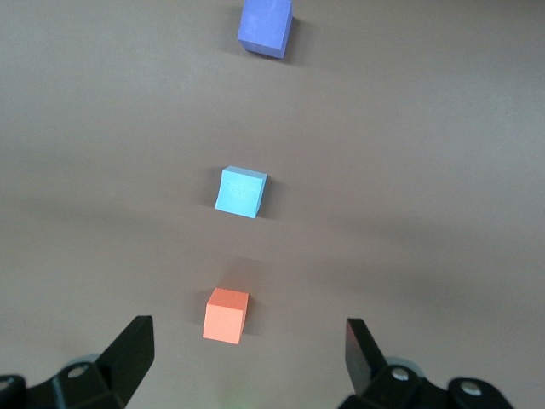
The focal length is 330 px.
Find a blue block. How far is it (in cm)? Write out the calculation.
Pixel: (240, 192)
Endpoints: (235, 214), (246, 169)
Apparent size = √((246 − 235)² + (214 − 169)²) = 46 px
Actual size ≈ 6.9 cm
Depth = focal length × actual size ÷ apparent size = 330 × 6.9 ÷ 46 = 49.5 cm
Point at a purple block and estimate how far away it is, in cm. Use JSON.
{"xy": [265, 25], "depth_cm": 42.8}
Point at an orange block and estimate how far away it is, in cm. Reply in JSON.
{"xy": [226, 314], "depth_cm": 53.3}
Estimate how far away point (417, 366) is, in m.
0.593
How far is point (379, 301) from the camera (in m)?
0.569
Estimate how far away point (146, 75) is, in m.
0.507
